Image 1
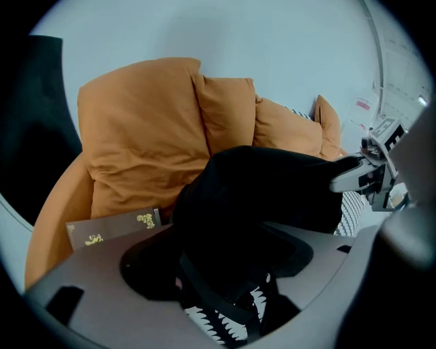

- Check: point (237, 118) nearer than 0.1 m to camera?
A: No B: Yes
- A
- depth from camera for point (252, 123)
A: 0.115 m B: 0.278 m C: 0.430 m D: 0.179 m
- B
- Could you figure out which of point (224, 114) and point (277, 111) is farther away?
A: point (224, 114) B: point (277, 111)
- B
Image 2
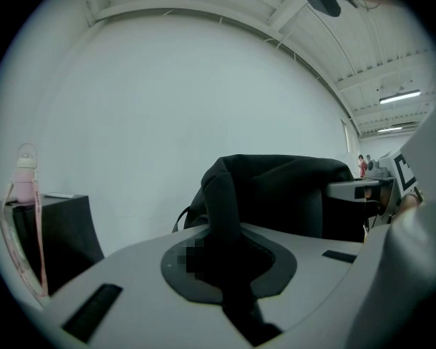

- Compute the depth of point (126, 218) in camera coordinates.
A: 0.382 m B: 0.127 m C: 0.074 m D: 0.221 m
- A
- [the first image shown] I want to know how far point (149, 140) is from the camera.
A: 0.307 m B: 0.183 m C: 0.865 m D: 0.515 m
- B
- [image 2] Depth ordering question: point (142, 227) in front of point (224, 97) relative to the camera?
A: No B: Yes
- B
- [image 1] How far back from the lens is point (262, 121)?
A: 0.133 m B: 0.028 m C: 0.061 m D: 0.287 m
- D
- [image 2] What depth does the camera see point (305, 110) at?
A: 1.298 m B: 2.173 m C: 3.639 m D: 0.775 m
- D
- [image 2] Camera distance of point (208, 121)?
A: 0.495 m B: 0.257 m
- A
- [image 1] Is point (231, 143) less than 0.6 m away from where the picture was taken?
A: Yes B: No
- A
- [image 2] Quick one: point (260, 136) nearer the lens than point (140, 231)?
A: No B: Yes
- A
